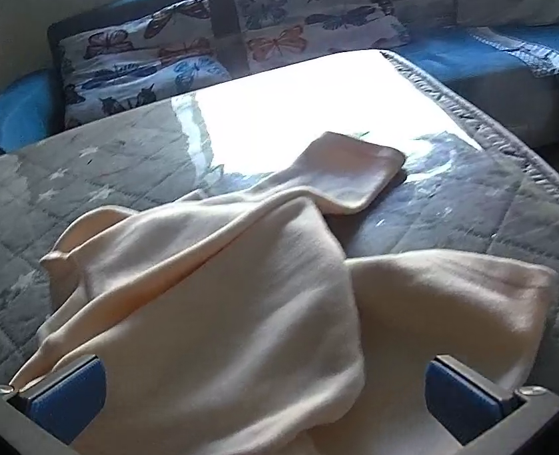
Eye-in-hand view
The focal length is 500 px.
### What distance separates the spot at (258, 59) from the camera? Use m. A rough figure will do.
around 1.71 m

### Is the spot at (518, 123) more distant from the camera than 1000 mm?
yes

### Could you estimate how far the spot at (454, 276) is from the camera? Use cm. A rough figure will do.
around 22 cm

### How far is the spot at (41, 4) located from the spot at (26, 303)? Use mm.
around 1963 mm

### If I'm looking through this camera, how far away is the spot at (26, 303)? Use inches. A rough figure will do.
around 13 in

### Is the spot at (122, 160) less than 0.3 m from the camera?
no

